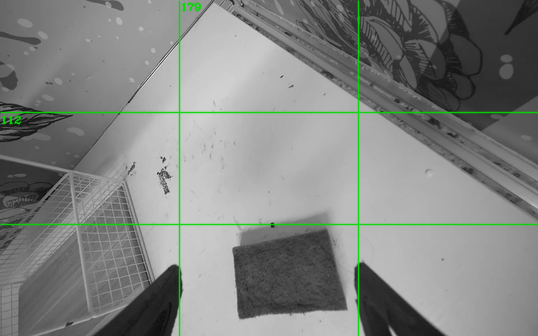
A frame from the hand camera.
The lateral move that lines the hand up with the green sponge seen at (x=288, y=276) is 2 cm right.
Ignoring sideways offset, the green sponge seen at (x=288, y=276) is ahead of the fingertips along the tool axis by 7 cm.
